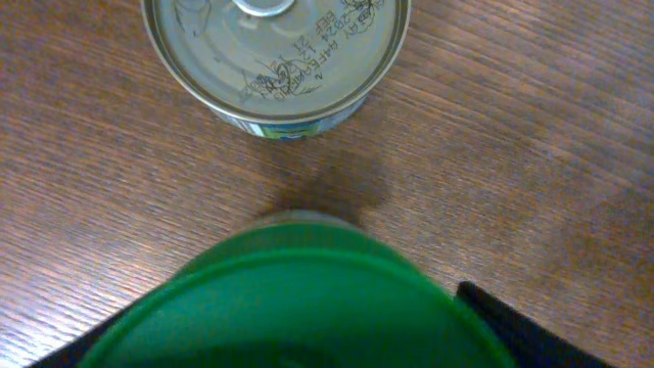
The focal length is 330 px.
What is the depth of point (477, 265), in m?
0.13
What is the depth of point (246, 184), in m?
0.13
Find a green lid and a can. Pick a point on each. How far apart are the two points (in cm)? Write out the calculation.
Green lid: pixel (300, 296), depth ~ 5.9 cm
Can: pixel (282, 61), depth ~ 9.7 cm
Offset across the image ~ 5.7 cm
Depth offset = 9.7 - 5.9 = 3.8 cm
Straight-line distance = sqrt(offset across the image**2 + depth offset**2) = sqrt(5.7**2 + 3.8**2) = 6.9 cm
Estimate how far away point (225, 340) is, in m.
0.06
